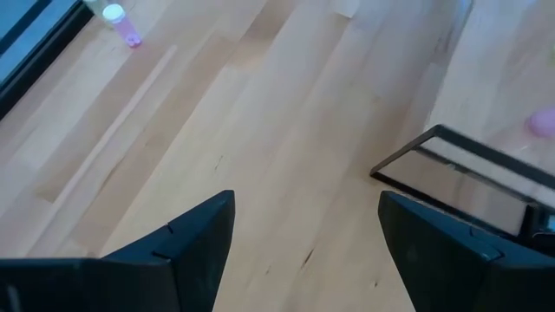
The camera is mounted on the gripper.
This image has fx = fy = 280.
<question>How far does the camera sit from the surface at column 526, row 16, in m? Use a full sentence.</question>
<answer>The surface at column 526, row 16 appears at a camera distance of 0.285m.</answer>
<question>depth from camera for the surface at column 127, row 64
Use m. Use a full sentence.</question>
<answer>The z-distance from the camera to the surface at column 127, row 64 is 0.437m.</answer>
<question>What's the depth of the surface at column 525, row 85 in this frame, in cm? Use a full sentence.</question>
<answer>In camera coordinates, the surface at column 525, row 85 has a depth of 26.1cm.</answer>
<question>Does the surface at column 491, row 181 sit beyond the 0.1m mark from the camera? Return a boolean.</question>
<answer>True</answer>
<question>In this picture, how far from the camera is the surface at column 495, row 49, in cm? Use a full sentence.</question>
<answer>The depth of the surface at column 495, row 49 is 27.3cm.</answer>
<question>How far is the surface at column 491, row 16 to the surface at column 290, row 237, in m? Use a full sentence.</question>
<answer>Going straight from the surface at column 491, row 16 to the surface at column 290, row 237 covers 0.331m.</answer>
